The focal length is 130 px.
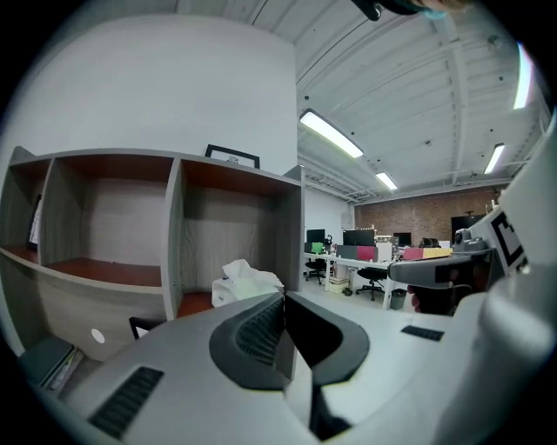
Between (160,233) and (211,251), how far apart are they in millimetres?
130

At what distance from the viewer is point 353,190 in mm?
4074

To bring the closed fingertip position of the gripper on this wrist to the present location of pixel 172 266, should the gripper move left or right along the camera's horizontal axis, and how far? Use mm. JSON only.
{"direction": "left", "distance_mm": 189}

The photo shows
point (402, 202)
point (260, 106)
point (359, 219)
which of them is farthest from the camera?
point (359, 219)

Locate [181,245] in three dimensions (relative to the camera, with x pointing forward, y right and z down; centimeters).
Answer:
(25.3, -22.4, 4.8)

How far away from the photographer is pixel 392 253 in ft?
5.425

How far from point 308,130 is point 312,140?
0.265m

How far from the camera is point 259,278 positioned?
0.231 metres

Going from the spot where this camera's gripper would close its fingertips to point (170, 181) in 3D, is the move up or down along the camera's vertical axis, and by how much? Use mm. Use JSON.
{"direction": "up", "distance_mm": 119}

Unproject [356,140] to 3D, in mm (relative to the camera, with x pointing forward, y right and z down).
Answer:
(1930, 1353, -1510)

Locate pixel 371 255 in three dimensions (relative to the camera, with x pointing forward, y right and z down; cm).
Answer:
(178.5, 140.6, 49.6)

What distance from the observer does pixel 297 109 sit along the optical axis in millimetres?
1484

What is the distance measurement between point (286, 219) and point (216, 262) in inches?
8.24

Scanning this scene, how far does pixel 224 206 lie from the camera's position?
322 mm

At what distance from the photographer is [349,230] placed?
7.453 ft

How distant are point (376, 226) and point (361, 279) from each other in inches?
93.93

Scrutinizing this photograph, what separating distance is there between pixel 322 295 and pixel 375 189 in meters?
3.755

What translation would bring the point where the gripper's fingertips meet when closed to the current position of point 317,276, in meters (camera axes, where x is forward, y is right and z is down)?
(3.134, 0.945, 1.330)

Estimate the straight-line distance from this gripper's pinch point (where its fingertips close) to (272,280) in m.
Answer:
0.161

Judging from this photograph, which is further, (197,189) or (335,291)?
(335,291)

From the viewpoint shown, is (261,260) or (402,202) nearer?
(261,260)

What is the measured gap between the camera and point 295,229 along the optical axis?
298mm

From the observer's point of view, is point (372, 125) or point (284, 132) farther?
point (372, 125)

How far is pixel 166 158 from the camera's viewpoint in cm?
15.8

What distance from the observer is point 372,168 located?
2605 mm

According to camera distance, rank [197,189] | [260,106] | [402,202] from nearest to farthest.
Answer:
[197,189], [260,106], [402,202]

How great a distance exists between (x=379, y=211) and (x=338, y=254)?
129.60 inches
